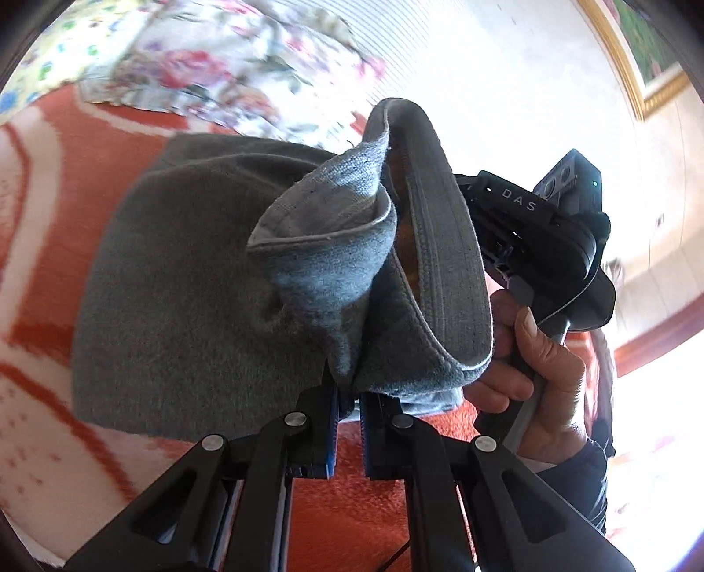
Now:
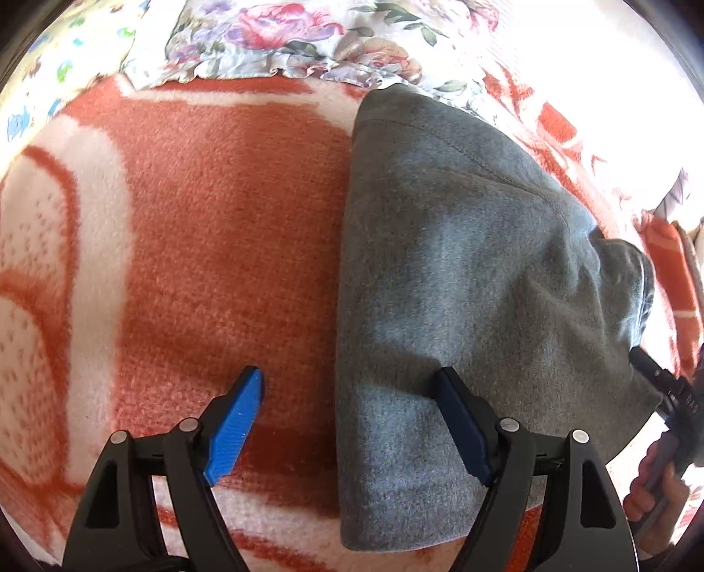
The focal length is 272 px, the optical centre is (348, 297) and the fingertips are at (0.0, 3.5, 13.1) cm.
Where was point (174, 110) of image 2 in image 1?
[101, 128]
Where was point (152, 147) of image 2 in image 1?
[81, 153]
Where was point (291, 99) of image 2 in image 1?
[171, 133]
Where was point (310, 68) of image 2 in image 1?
[195, 109]
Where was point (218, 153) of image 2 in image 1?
[117, 168]
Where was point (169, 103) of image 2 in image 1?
[100, 121]
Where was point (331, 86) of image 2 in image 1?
[202, 125]
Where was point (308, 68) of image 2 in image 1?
[194, 109]
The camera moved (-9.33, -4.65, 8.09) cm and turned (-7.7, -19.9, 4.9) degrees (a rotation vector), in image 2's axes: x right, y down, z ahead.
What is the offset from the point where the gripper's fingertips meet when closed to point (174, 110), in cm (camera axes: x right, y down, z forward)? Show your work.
In image 1: (101, 128)
Lens distortion: too large to triangulate
Depth ≈ 15.0 cm
Right of the camera ≈ -14.5 cm
Down from the camera ≈ -15.6 cm
From the fingertips = (right, down, depth) - fingertips = (-14.5, -15.6, 15.0) - (0.0, 3.5, 13.1) = (-14.5, -19.1, 1.9) cm
Between the fingers? no
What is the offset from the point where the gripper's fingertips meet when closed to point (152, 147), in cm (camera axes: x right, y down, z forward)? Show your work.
In image 1: (81, 153)
Lens distortion: too large to triangulate
Depth ≈ 13.7 cm
Right of the camera ≈ -14.4 cm
Down from the camera ≈ -11.0 cm
From the fingertips = (right, down, depth) - fingertips = (-14.4, -11.0, 13.7) - (0.0, 3.5, 13.1) = (-14.4, -14.5, 0.6) cm
Between the fingers? no
